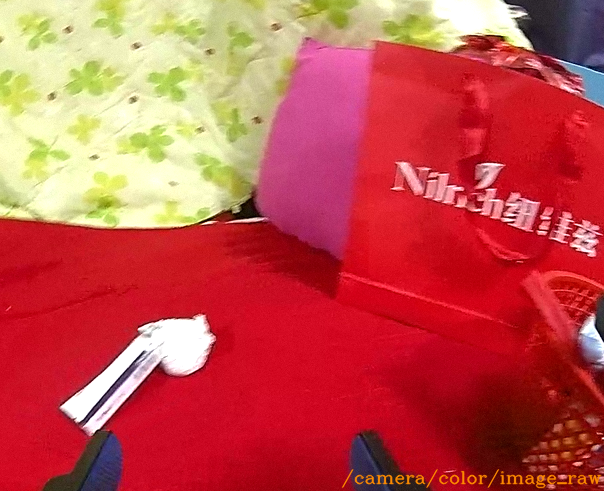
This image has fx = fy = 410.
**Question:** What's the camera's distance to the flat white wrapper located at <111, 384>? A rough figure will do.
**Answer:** 321 millimeters

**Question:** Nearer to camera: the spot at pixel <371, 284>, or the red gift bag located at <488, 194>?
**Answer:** the red gift bag located at <488, 194>

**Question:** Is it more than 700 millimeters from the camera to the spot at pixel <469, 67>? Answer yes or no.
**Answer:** no

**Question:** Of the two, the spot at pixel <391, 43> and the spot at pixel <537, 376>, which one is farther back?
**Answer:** the spot at pixel <391, 43>

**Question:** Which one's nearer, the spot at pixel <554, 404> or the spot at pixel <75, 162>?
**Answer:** the spot at pixel <554, 404>

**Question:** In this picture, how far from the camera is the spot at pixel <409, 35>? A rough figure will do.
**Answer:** 654 millimeters

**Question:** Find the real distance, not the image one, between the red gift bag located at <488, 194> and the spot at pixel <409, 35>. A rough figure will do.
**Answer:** 391 millimeters

